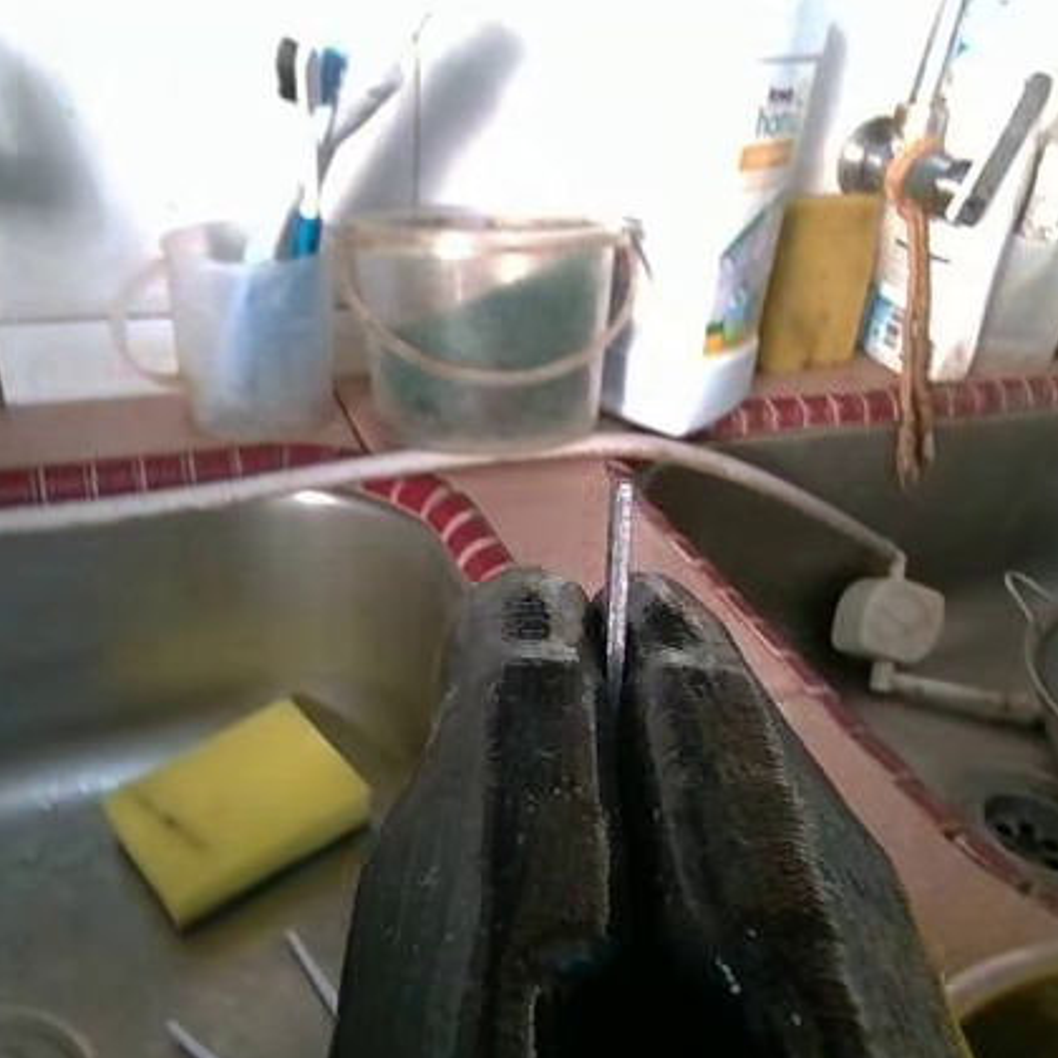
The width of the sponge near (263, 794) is 3.6 in.
